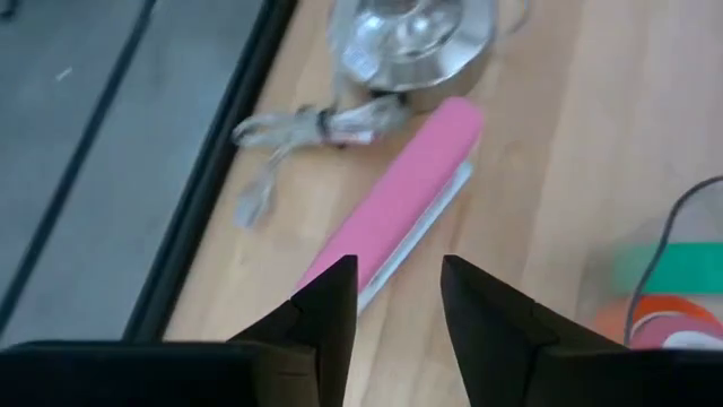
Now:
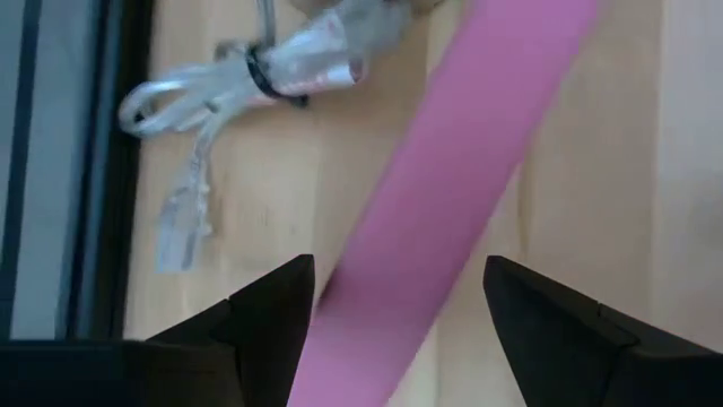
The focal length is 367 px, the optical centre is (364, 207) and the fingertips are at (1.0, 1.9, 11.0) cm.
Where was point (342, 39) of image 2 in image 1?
[372, 118]
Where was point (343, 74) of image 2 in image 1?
[367, 136]
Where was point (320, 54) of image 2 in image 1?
[357, 124]
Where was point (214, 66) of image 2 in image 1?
[295, 117]
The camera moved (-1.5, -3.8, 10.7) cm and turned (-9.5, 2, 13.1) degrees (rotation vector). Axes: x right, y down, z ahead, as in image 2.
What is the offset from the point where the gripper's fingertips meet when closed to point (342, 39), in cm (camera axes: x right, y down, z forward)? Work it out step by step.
Same point in image 1: (372, 118)
Lens distortion: small, but the parallax is too slight for a reliable depth
Depth ~ 13.7 cm
Right of the camera = (x - centre x) * depth / focal length = (342 - 364) * 13.7 / 367 = -0.8 cm
Down from the camera = (y - centre y) * depth / focal length = (39 - 207) * 13.7 / 367 = -6.3 cm
From the fingertips = (right, down, depth) - fingertips = (-0.8, -6.3, 13.7) - (1.0, 1.9, 11.0) = (-1.8, -8.2, 2.7) cm
If I closed now, would that point be between the fingertips? no
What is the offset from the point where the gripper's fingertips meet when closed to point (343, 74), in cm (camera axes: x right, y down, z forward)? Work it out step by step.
Same point in image 1: (367, 136)
Lens distortion: small, but the parallax is too slight for a reliable depth
Depth ~ 13.8 cm
Right of the camera = (x - centre x) * depth / focal length = (343 - 364) * 13.8 / 367 = -0.8 cm
Down from the camera = (y - centre y) * depth / focal length = (74 - 207) * 13.8 / 367 = -5.0 cm
From the fingertips = (right, down, depth) - fingertips = (-0.8, -5.0, 13.8) - (1.0, 1.9, 11.0) = (-1.8, -6.9, 2.8) cm
If I closed now, would that point be between the fingertips? no
